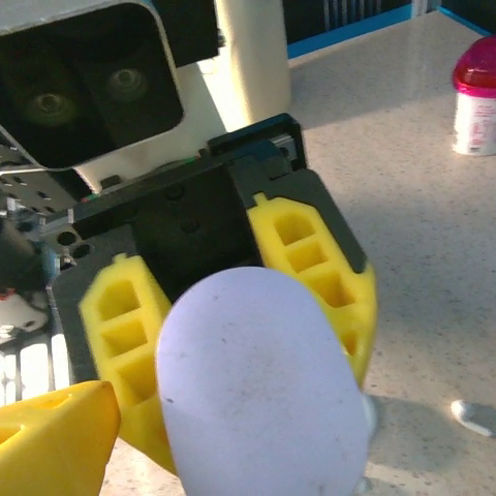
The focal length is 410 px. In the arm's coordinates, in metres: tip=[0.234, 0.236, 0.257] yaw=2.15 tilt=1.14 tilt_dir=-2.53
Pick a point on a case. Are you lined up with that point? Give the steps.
Case: pixel (262, 388)
Where the gripper would land if lowered straight down: (311, 402)
Offset right in the picture ≈ -0.009 m
Offset up in the picture ≈ -0.001 m
Picture right, in the arm's axes = (cos(yaw), sin(yaw)) = (cos(2.15), sin(2.15)) = (-0.547, 0.837)
Picture up, in the arm's axes = (-sin(yaw), cos(yaw)) = (-0.837, -0.547)
Move = offset right × picture right + offset up × picture up = -0.009 × (-0.547, 0.837) + (-0.001) × (-0.837, -0.547) = (0.006, -0.007) m
Target = tip + move = (0.234, 0.236) + (0.006, -0.007) = (0.240, 0.229) m
Distance to move = √(0.006² + (-0.007)²) = 0.009 m
Lined up (within 0.02 m)? 0.009 < 0.02, so yes
